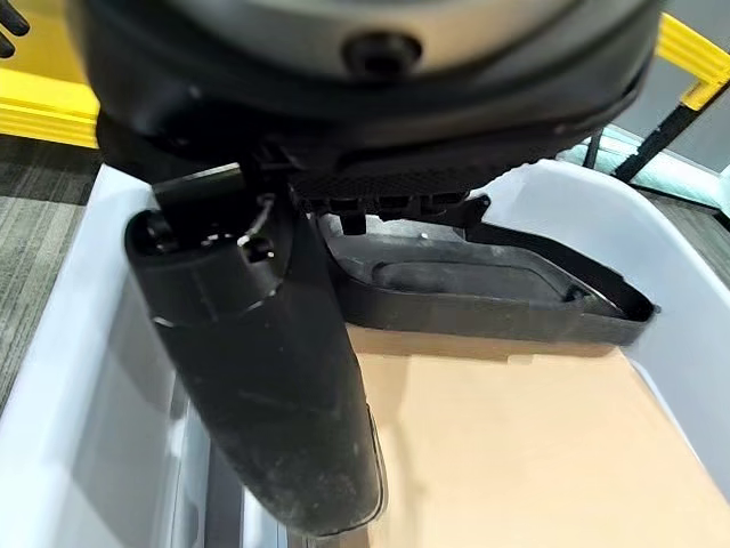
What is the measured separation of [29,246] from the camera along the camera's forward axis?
58.5 cm

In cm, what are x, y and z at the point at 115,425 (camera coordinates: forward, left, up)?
(12.1, 8.6, -4.9)

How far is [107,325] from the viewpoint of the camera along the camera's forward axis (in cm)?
11.7

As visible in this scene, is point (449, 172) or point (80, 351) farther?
point (80, 351)

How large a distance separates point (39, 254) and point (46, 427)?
26.74 inches

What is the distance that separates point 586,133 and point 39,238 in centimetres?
80.9

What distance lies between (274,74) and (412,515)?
0.620ft

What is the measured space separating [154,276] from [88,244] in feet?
0.33

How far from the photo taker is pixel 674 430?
256 mm

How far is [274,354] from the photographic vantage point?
6.5 centimetres

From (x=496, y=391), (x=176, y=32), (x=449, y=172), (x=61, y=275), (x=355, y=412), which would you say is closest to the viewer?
(x=176, y=32)

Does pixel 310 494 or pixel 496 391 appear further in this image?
pixel 496 391

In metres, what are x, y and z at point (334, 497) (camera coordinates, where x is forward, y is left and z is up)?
(0.096, 0.008, -0.058)

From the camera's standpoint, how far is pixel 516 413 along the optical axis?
224 mm

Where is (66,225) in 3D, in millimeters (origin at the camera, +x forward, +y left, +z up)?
(628, 537, 108)

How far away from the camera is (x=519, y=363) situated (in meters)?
0.25

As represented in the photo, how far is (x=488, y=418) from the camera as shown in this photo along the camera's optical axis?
0.706 ft

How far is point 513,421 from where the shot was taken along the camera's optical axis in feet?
0.72

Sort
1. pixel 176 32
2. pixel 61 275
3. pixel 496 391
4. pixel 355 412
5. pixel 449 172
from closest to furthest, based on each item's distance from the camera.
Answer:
pixel 176 32
pixel 449 172
pixel 355 412
pixel 61 275
pixel 496 391

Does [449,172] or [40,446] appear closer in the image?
[449,172]

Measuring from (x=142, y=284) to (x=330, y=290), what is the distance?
0.112ft

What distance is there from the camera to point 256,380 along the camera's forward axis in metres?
0.07

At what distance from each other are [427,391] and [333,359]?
0.502ft
